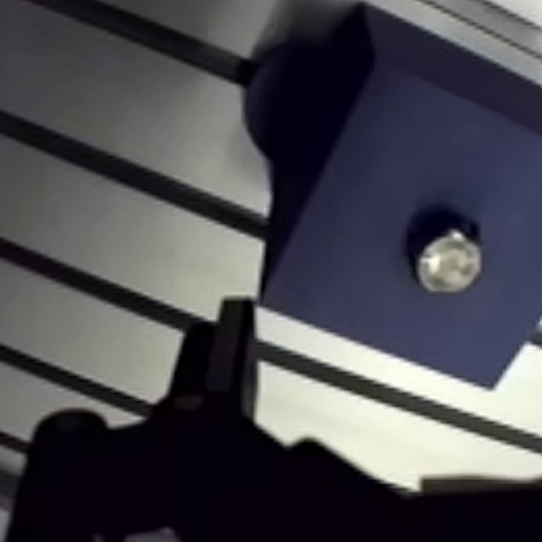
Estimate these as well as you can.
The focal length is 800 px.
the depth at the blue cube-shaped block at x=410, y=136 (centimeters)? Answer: It's roughly 19.0 centimeters from the lens.
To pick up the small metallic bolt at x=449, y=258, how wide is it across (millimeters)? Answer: 16 millimeters wide.
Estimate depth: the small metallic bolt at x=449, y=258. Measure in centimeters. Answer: That's 19.9 centimeters.
